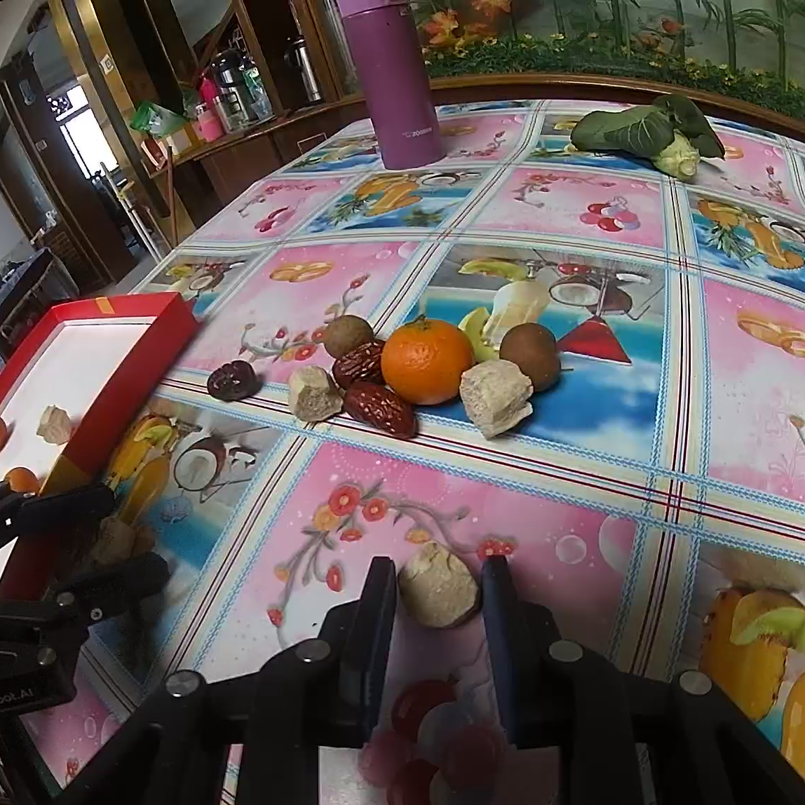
Measured from the camera, the farther of the tan fruit chunk and the tangerine is the tangerine.
The direct distance between the leafy green vegetable @ x=644, y=130 and the purple flask @ x=402, y=92 works out to 8.5 inches.
In reality, the tan fruit chunk is 1.0 inches wide.
